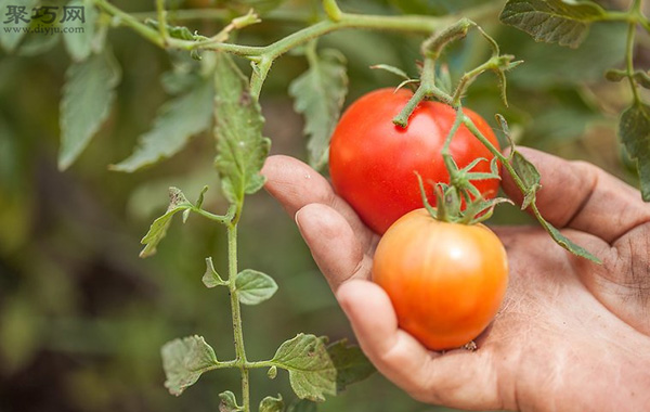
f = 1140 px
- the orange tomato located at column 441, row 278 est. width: 4.9 cm
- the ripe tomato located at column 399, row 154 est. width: 6.6 cm
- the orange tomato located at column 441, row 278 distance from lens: 40.5 cm
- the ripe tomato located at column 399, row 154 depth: 44.5 cm
